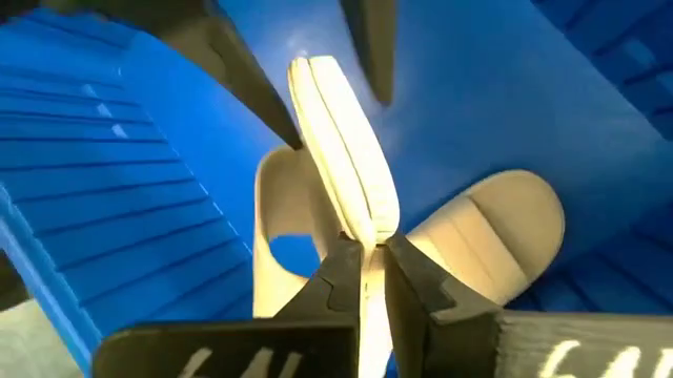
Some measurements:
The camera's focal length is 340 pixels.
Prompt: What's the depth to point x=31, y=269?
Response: It's 0.249 metres away.

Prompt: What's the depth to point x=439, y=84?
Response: It's 0.335 metres away.

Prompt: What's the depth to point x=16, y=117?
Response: It's 0.316 metres away.

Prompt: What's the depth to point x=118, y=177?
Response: It's 0.355 metres away.

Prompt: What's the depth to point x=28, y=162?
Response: It's 0.296 metres away.

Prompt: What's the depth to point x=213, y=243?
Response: It's 0.394 metres away.

